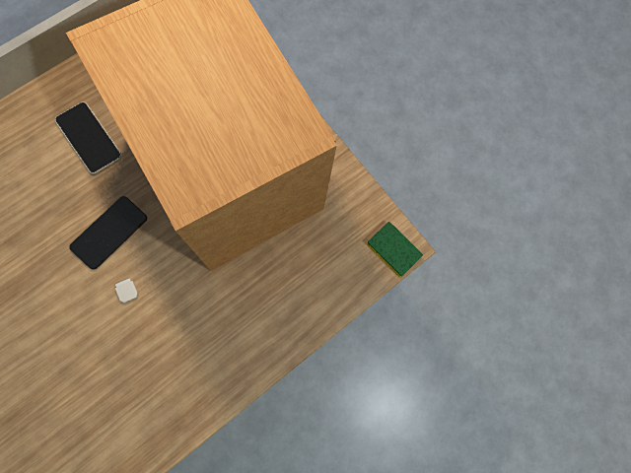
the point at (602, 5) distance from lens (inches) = 89
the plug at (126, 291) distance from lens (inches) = 42
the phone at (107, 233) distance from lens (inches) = 43
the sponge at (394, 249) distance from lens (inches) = 43
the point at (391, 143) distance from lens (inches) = 82
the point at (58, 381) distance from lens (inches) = 40
